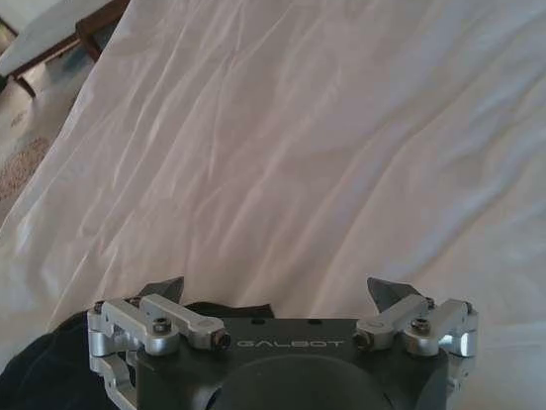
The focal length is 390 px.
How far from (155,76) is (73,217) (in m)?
0.32

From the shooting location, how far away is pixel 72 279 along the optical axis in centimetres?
50.2

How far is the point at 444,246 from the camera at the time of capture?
1.022 feet

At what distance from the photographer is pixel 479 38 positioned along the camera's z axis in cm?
40.5

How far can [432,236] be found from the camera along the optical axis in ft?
1.05

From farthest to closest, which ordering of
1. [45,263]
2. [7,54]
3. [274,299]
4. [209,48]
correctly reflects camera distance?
1. [7,54]
2. [209,48]
3. [45,263]
4. [274,299]

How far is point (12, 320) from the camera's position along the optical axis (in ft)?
1.71

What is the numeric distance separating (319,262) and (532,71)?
0.857 ft

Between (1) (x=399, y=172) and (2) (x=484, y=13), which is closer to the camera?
(1) (x=399, y=172)

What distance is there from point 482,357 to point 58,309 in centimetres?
46.9

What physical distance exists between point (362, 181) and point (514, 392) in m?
0.20

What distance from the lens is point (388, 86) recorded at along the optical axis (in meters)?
0.42

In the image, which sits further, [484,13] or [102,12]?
[102,12]

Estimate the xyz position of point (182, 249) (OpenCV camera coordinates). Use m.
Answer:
(-0.103, 0.050, 0.439)

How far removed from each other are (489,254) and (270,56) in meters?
0.41

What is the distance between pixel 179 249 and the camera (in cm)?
44.2

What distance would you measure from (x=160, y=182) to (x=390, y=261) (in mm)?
340

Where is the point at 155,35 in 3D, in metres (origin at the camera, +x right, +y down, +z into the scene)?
(-0.278, -0.404, 0.899)

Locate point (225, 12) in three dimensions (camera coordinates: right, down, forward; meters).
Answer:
(-0.092, -0.372, 0.734)

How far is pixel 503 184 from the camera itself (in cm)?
31.5

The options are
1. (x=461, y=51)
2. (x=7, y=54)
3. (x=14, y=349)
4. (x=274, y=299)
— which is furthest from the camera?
(x=7, y=54)

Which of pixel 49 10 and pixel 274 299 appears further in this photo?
pixel 49 10

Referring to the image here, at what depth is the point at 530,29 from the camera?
0.38 metres
